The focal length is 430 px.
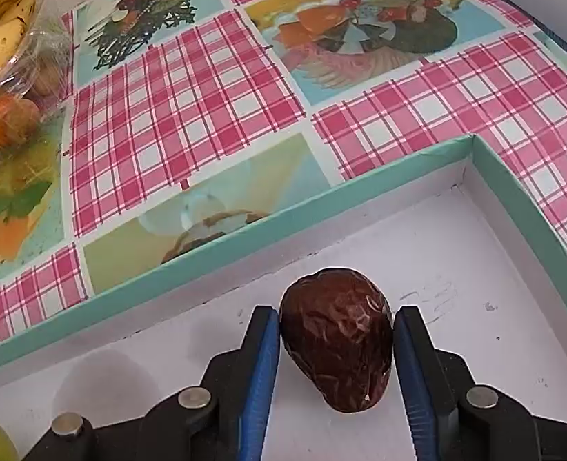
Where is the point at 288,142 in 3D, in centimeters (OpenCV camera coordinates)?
(0.2, -3.7, 17.7)

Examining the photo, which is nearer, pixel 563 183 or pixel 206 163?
pixel 563 183

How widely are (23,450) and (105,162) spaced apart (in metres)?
0.149

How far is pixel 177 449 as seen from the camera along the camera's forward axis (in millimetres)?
65

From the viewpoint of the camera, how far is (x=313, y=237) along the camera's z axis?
5.94 inches

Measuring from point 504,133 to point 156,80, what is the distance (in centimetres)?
18.5

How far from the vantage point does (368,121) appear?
0.173 m

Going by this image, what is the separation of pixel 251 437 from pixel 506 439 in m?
0.047

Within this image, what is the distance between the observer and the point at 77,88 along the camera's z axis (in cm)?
25.1

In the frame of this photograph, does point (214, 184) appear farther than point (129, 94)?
No

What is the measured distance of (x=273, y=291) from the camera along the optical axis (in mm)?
156

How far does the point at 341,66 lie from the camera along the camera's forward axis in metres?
0.190

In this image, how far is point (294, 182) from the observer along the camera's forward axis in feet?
0.558

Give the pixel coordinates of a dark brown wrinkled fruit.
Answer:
[338, 347]

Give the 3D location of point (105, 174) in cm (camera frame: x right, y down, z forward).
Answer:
(-8.9, -2.6, 19.7)

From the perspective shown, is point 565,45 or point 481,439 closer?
point 481,439

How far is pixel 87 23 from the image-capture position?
0.288 m

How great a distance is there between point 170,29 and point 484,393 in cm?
26.8
